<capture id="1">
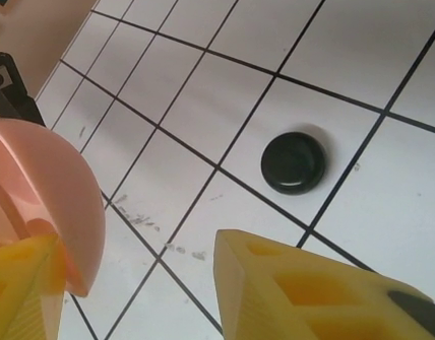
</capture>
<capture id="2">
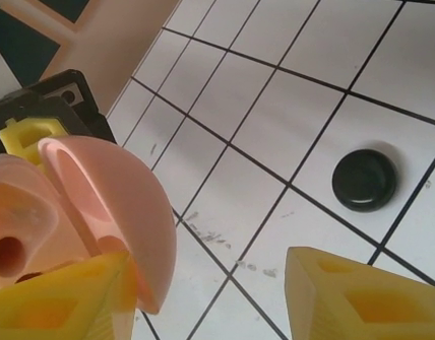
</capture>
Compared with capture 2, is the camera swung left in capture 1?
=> No
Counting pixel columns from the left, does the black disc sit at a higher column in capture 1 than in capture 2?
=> No
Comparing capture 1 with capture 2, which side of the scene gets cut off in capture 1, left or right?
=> Left
